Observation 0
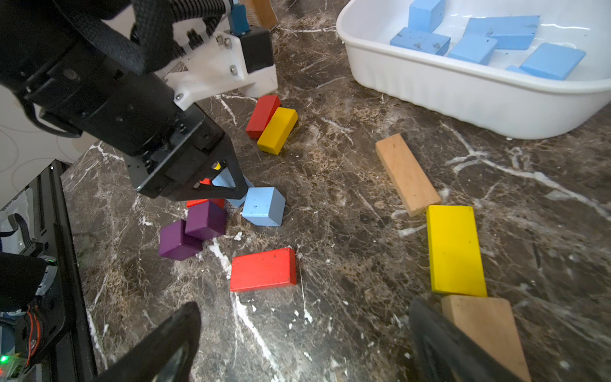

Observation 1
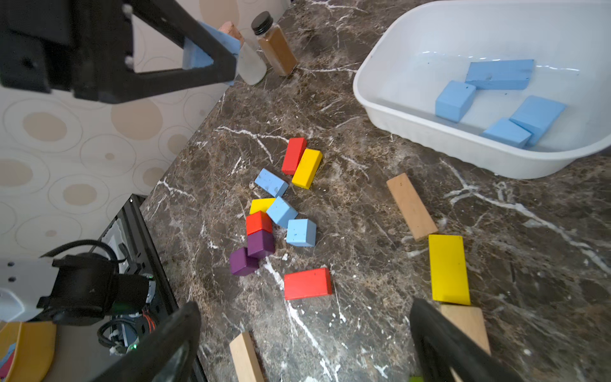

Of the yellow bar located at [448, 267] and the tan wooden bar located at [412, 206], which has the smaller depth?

The yellow bar

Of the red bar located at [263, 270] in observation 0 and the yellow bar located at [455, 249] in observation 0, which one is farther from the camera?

The red bar

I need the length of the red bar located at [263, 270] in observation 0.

Approx. 63 mm

